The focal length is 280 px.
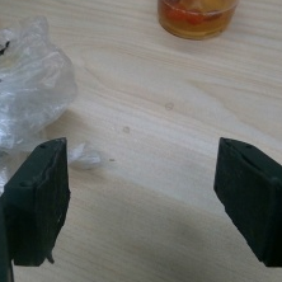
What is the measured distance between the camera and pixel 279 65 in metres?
0.170

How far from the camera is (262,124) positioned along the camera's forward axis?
0.151m

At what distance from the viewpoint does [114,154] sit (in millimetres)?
141

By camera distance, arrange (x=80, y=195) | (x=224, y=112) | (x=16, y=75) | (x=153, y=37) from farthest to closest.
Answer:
(x=153, y=37)
(x=224, y=112)
(x=80, y=195)
(x=16, y=75)

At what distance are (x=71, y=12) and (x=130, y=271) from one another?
0.566 feet

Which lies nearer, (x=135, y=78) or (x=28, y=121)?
(x=28, y=121)

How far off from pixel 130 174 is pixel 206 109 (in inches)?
2.22

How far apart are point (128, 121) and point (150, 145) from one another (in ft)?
0.061

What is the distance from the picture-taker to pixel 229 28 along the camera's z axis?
186 millimetres

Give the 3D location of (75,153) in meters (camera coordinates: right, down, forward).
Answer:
(-0.031, 0.006, 0.127)

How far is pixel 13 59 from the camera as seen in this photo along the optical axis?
4.41 inches

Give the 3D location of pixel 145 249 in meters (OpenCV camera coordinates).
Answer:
(0.002, 0.047, 0.120)

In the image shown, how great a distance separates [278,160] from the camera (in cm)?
14.1

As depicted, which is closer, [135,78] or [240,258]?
[240,258]

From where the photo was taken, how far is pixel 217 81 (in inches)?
6.46

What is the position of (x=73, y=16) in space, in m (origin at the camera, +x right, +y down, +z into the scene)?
(-0.048, -0.089, 0.191)

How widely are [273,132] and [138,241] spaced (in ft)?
0.291

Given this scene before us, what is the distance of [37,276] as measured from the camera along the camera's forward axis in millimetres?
113

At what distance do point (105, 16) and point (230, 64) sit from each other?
91 millimetres

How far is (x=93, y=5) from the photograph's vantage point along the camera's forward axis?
0.197 metres

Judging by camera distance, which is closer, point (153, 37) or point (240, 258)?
point (240, 258)

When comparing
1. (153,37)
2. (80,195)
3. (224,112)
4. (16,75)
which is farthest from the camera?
(153,37)
